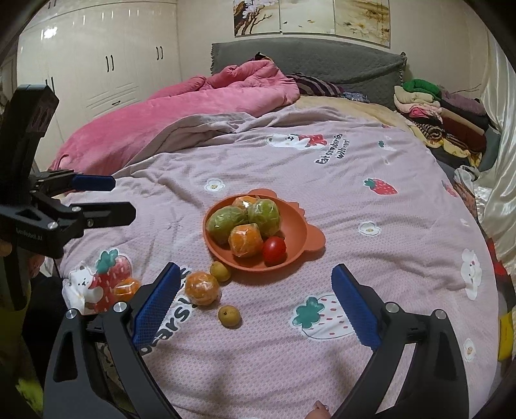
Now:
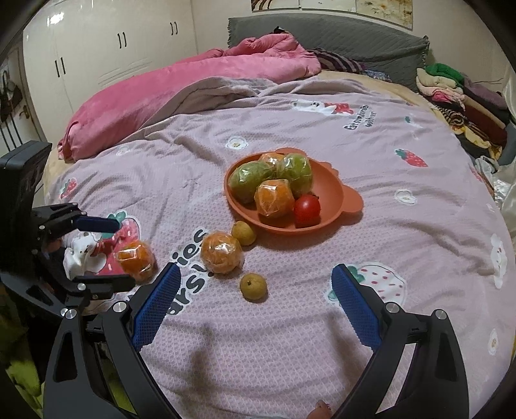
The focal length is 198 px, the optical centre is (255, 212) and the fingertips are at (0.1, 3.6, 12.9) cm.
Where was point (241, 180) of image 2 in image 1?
[216, 226]
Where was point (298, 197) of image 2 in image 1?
[266, 238]
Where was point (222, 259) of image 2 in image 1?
[202, 294]
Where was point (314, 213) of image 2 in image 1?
[280, 252]
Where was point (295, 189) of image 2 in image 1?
[264, 231]
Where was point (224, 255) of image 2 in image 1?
[204, 291]
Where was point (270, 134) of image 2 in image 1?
[245, 175]
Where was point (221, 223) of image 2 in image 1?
[201, 262]
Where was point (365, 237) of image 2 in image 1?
[326, 271]
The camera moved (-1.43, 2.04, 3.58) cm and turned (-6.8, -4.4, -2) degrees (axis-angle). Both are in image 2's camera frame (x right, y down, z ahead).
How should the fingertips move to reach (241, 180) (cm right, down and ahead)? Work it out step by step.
Same point in image 1: (216, 226)
Lens distortion: small
With the camera's turn undone = (216, 226) rotated by (6.8, 4.4, 2) degrees = (232, 201)
Parallax in y = 201 - 180 = 21 px
Pixels from centre = 201 - 212 = -11 px
Depth = (focal length × move down - pixels from centre × move ahead) / parallax = (198 × 2.04 - (-11) × 3.58) / 21 = (403.92 - (-39.38)) / 21 = 443.3 / 21 = 21.1 cm
Right of the camera = (x - centre x) × depth / focal length = (241 - 255) × 21.1 / 198 = -1.5 cm
Down from the camera = (y - centre y) × depth / focal length = (180 - 212) × 21.1 / 198 = -3.4 cm
From the fingertips = (right, down, depth) - fingertips = (-1.5, -3.4, 21.1) - (0.1, 3.6, 12.9) = (-1.6, -7.0, 8.2) cm
Between the fingers? no
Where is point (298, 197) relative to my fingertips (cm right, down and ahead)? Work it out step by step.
Same point in image 1: (266, 238)
Lens distortion: small
With the camera's turn undone = (266, 238) rotated by (6.8, 4.4, 2) degrees = (281, 215)
Parallax in y = 215 - 197 = 18 px
Pixels from centre = 215 - 212 = 3 px
Depth = (focal length × move down - pixels from centre × move ahead) / parallax = (198 × 2.04 - 3 × 3.58) / 18 = (403.92 - 10.74) / 18 = 393.18 / 18 = 21.8 cm
Right of the camera = (x - centre x) × depth / focal length = (298 - 255) × 21.8 / 198 = 4.7 cm
Down from the camera = (y - centre y) × depth / focal length = (197 - 212) × 21.8 / 198 = -1.7 cm
From the fingertips = (right, down, depth) - fingertips = (4.7, -1.7, 21.8) - (0.1, 3.6, 12.9) = (4.6, -5.3, 8.9) cm
Between the fingers? no
